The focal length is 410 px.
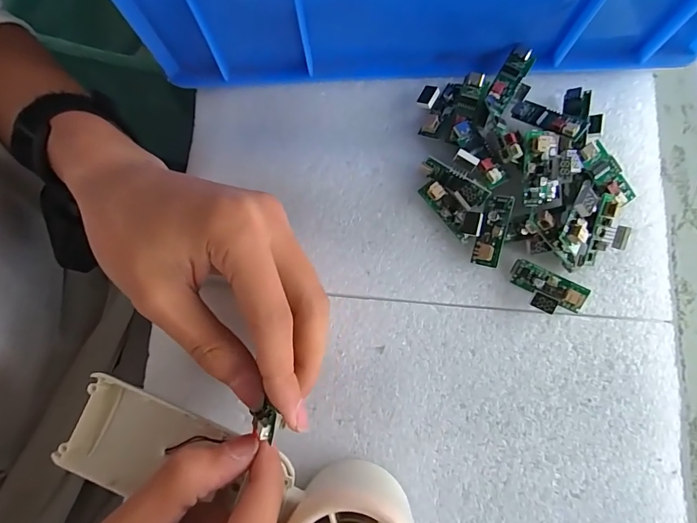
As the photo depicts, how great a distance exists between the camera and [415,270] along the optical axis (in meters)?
0.23

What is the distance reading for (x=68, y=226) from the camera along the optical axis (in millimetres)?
238

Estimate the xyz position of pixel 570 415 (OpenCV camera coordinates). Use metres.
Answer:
(0.113, 0.078, 0.210)

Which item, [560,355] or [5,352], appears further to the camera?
[5,352]

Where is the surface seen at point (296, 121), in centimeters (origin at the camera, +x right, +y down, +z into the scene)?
(-3.1, -8.4, 24.7)

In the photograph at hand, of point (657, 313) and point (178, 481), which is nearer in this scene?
point (178, 481)

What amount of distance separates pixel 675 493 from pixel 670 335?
0.08 m

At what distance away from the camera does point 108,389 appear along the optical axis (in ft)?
0.66

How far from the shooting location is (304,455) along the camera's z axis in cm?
20.8

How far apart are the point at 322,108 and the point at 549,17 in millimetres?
129

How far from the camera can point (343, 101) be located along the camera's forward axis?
0.812 feet

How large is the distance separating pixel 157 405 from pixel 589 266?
0.776 feet

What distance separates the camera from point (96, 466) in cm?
18.9

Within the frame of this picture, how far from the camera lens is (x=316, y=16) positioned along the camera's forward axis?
0.21 m

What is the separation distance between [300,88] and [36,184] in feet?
0.64

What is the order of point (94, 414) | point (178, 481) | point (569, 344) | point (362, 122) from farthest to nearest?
point (362, 122)
point (569, 344)
point (94, 414)
point (178, 481)

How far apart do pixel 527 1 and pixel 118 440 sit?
0.29 m

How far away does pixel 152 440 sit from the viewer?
0.20 metres

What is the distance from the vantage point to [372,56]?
0.24m

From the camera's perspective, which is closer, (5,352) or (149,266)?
(149,266)

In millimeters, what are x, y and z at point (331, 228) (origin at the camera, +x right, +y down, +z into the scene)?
(-10, -18, 231)

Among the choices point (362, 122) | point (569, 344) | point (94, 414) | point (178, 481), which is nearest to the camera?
point (178, 481)

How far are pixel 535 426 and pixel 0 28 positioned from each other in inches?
15.46
